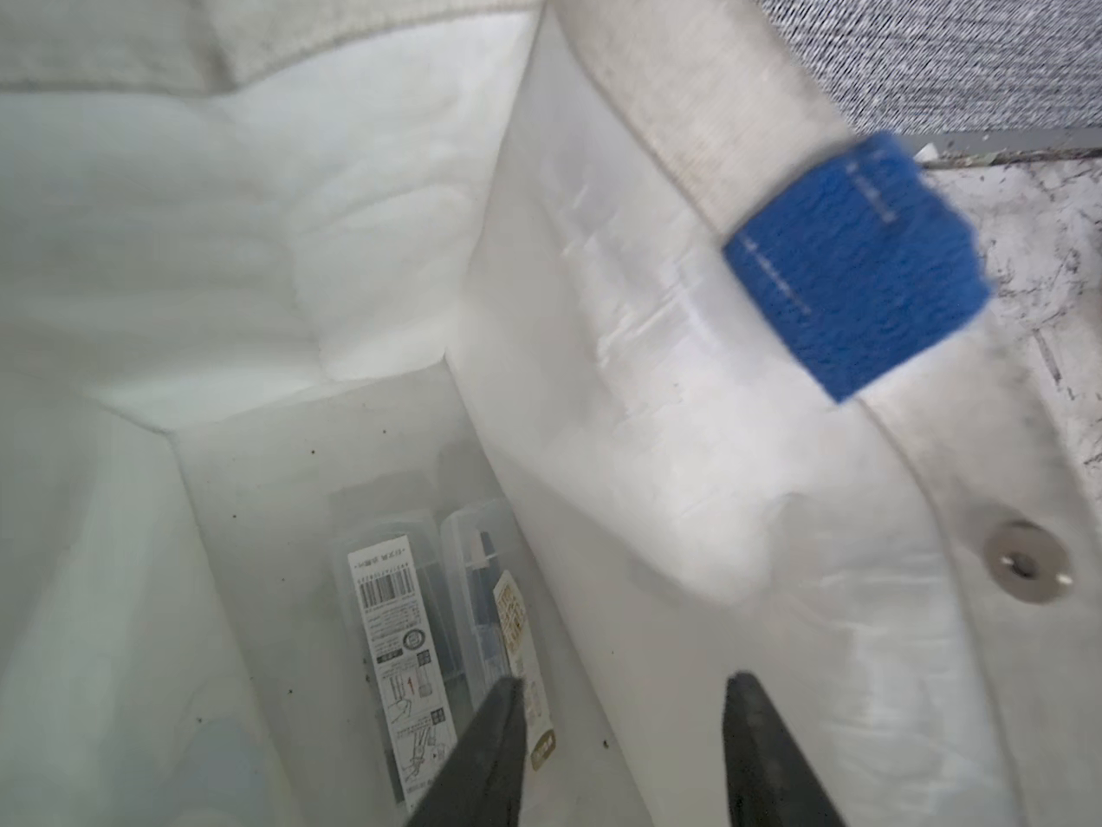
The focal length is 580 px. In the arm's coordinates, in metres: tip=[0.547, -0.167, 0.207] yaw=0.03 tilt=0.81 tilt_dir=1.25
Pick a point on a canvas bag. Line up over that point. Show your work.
Canvas bag: at (753, 474)
Where the gripper would land: (479, 612)
Error right in the image ≈ 0.054 m
Error up in the image ≈ 0.041 m
Image right, in the arm's axes = (cos(yaw), sin(yaw)) = (cos(0.03), sin(0.03)) = (1.000, 0.030)
Image up, in the arm's axes = (-sin(yaw), cos(yaw)) = (-0.030, 1.000)
Move = error right × image right + error up × image up = 0.054 × (1.000, 0.030) + 0.041 × (-0.030, 1.000) = (0.053, 0.043) m
Target = tip + move = (0.547, -0.167) + (0.053, 0.043) = (0.600, -0.124) m
Distance to move = √(0.053² + 0.043²) = 0.068 m
Lined up to begin with (within 0.02 m)? 0.068 ≥ 0.02, so no
